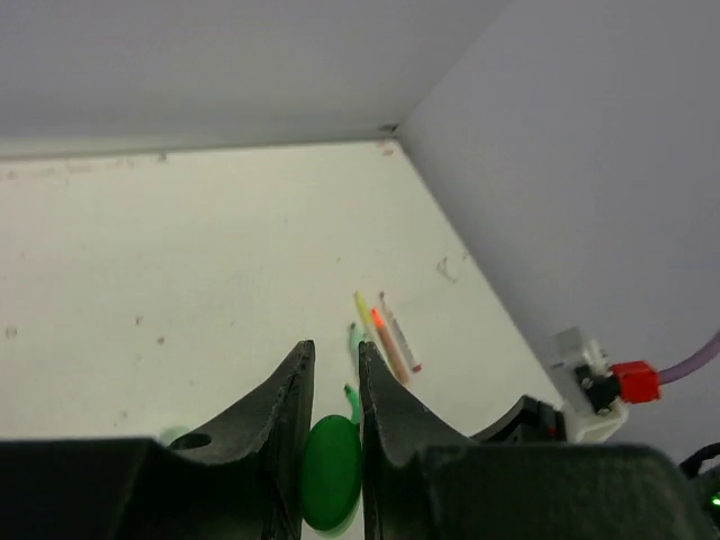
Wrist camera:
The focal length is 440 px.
farther one between the spot at (x=312, y=520) and the spot at (x=663, y=20): spot at (x=663, y=20)
shallower of the spot at (x=81, y=57) and the spot at (x=282, y=370): spot at (x=282, y=370)
depth of the spot at (x=19, y=86) (cm): 37.8
the spot at (x=529, y=48) ↔ the spot at (x=421, y=332) distance (cm): 47.2
the spot at (x=81, y=57) / the spot at (x=19, y=86) distance (cm): 5.7
the spot at (x=421, y=332) camera depth (cm): 60.3
depth reading for the spot at (x=529, y=48) (cm): 67.6
est. distance the spot at (x=312, y=520) to the spot at (x=282, y=370) (cm): 3.5
